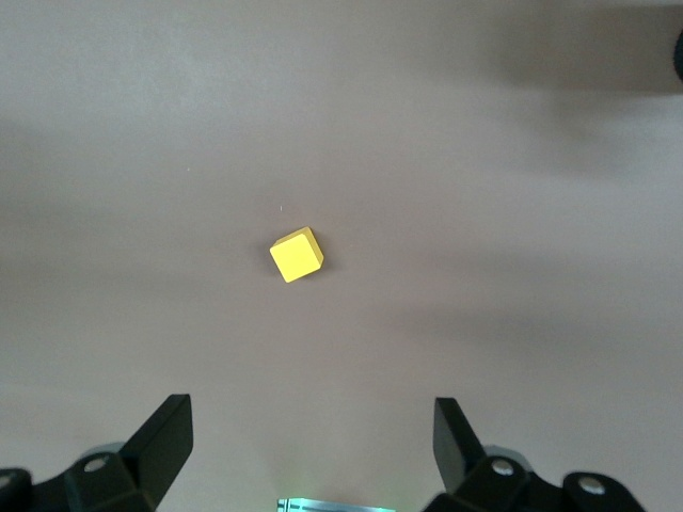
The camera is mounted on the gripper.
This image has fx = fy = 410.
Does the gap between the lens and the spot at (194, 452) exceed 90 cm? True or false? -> False.
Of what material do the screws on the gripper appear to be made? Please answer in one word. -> Metal
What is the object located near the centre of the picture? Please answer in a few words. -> A small yellow cube.
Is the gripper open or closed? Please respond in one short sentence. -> The gripper is open.
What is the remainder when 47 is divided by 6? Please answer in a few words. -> The remainder is five.
